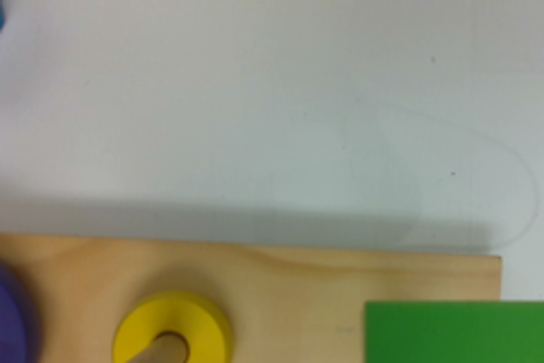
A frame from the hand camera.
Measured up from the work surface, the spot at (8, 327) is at 3.8 cm.
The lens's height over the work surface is 31.7 cm.
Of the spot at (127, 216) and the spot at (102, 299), the spot at (102, 299) is higher.
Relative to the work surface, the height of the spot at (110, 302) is 2.1 cm.
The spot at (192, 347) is 4.0 cm above the work surface.
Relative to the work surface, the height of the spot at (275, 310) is 2.1 cm.
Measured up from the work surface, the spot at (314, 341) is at 2.1 cm.
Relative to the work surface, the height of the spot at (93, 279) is 2.1 cm.
